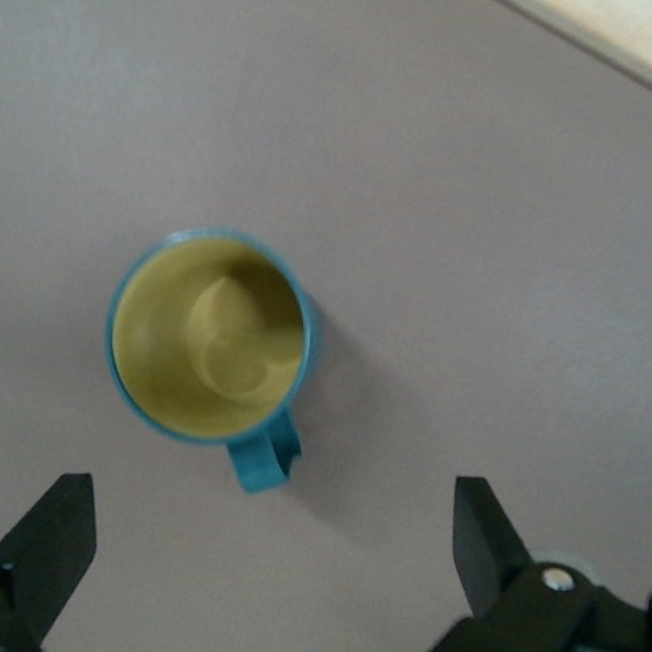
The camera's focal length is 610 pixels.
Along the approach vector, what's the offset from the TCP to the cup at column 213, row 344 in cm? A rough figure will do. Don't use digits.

Seventeen centimetres.

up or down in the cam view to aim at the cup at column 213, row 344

Up.

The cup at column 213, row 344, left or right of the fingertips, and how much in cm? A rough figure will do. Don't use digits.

Left: four centimetres.

